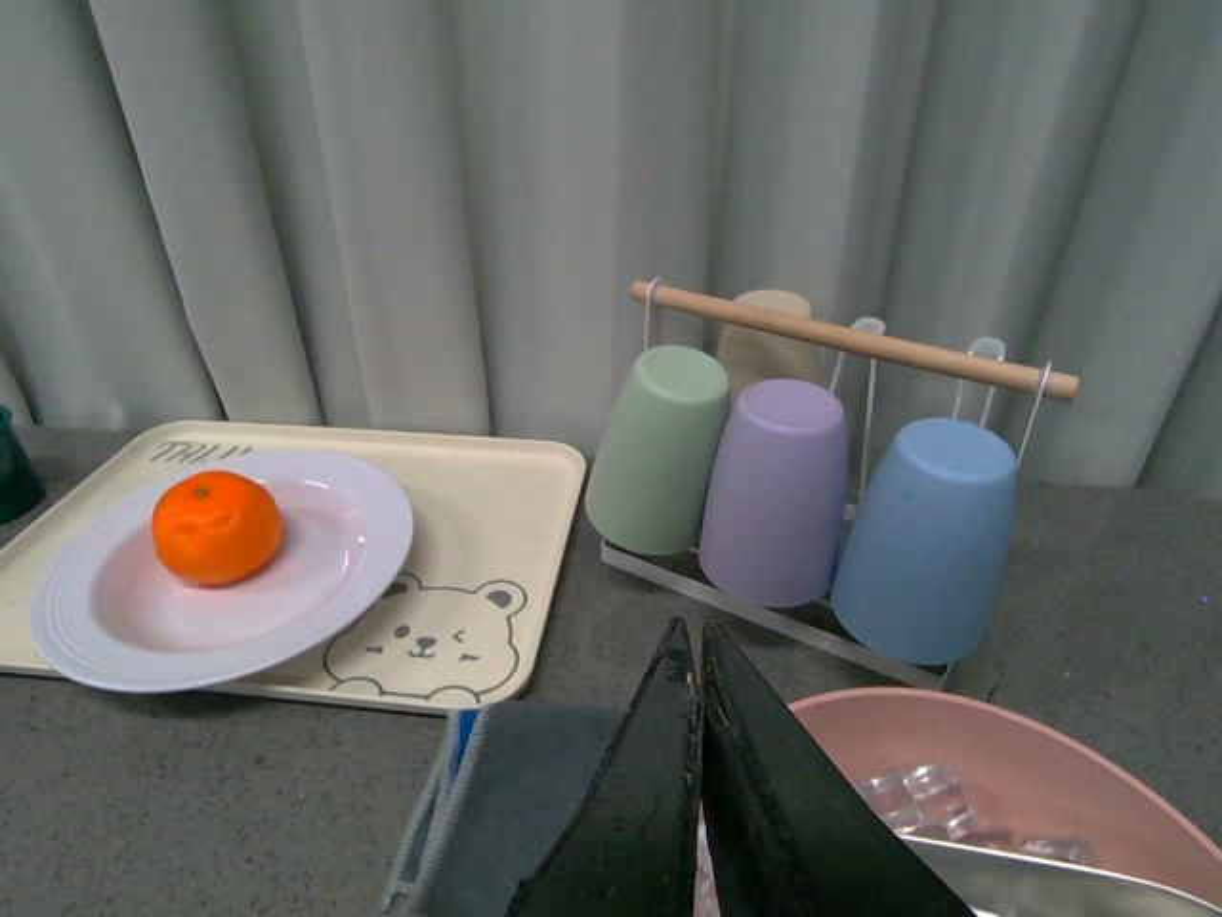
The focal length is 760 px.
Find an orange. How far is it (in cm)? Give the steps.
Pixel: (218, 526)
Endpoints: (216, 470), (216, 585)
Apparent size = 585 − 470 = 115 px
True size ≈ 7.4 cm
Distance from the camera = focal length × true size / apparent size = 760 × 7.4 / 115 = 48.9 cm
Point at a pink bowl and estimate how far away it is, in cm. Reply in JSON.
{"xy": [1033, 782], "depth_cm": 29.2}
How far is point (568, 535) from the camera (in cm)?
53.8
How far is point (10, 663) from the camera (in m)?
0.436
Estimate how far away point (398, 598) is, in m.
0.492
